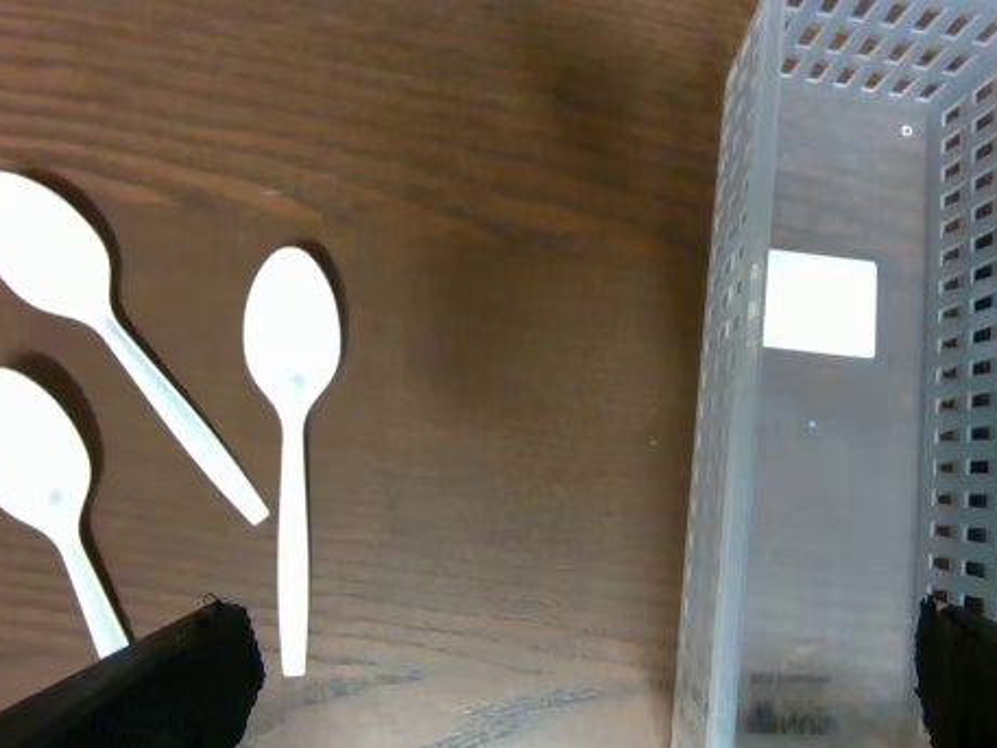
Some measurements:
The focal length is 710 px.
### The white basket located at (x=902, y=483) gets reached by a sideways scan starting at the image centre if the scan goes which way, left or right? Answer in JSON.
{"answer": "right"}

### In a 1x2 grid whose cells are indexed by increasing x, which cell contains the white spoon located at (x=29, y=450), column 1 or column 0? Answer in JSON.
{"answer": "column 0"}

